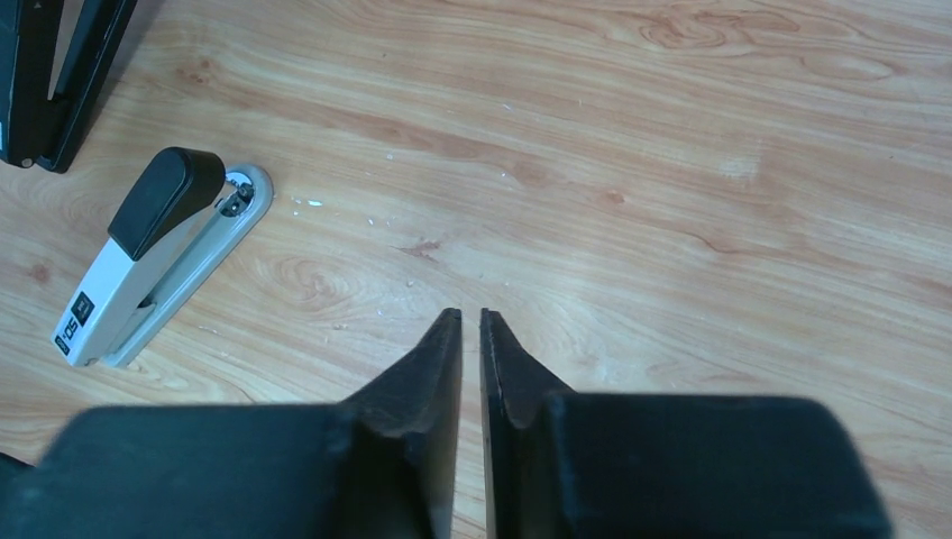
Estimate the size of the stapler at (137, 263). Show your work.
Actual span ≈ 14.1 cm
Edges: (60, 349), (225, 168)
Span in the image = √((225 - 60)² + (349 - 168)²) = 245 px
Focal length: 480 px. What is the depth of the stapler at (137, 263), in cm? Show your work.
Distance = focal length · actual span / span in the image = 480 · 14.1 / 245 = 27.6 cm
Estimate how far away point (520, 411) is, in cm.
7.4
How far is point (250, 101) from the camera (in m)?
0.306
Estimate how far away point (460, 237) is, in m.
0.276
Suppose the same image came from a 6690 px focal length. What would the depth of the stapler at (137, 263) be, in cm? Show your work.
Distance = focal length · actual span / span in the image = 6690 · 14.1 / 245 = 385.0 cm
